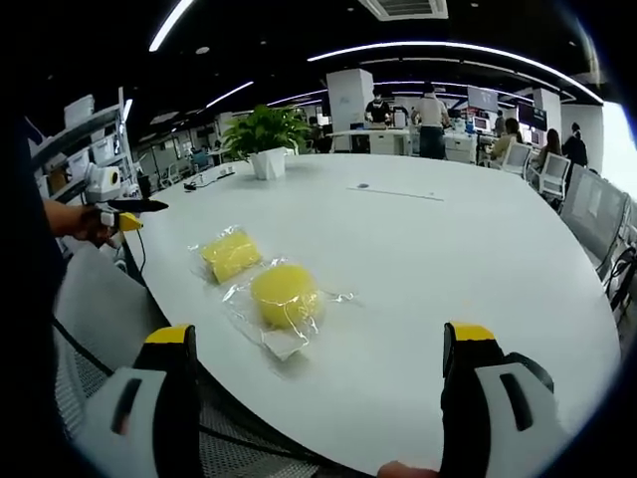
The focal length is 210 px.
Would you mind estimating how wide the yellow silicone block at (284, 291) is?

71 millimetres

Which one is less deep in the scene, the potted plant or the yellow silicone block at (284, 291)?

the yellow silicone block

